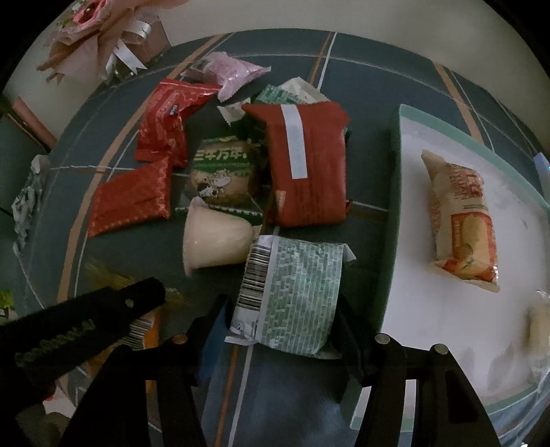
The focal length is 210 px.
**Using only one horizontal arrow key, which one, left or right, walks a crosshair from the dark red pack onto the pale pudding cup?**
left

**Suppose I mirror this picture across its horizontal axis. Would the white tray at (413, 292) then appear on the left or right?**
right

**If this photo were rotated a quarter turn clockwise, which part would the white tray at (413, 292) end up in, bottom or top?**
bottom

**If a cloth were dragged sideways across the view toward the right, which would be the final one it met, the pale pudding cup or the dark red pack?**
the dark red pack

